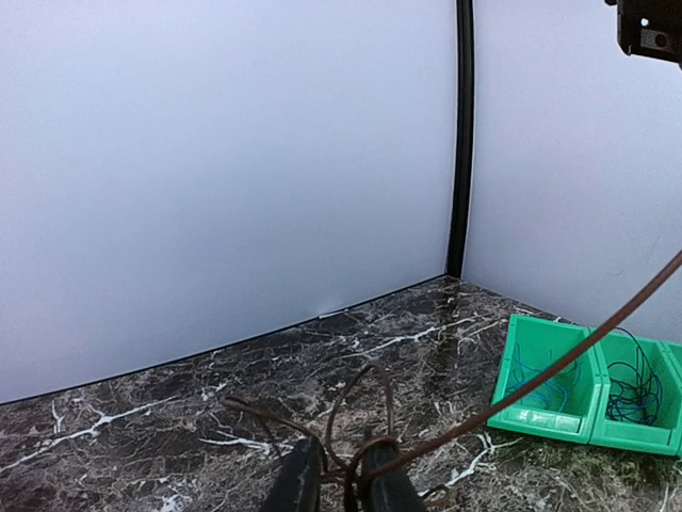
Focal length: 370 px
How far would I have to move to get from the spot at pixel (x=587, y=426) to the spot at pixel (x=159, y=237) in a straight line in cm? My estimate is 58.4 cm.
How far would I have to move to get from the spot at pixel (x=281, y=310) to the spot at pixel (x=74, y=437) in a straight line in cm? My estimate is 41.0 cm.
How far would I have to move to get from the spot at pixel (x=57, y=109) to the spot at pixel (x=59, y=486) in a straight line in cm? My estimate is 43.3 cm.
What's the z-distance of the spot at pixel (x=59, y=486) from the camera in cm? I'd say 24.4 cm.
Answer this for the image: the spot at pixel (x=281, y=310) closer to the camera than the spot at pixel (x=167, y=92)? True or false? False
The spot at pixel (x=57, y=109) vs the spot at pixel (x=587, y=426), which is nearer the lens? It's the spot at pixel (x=587, y=426).
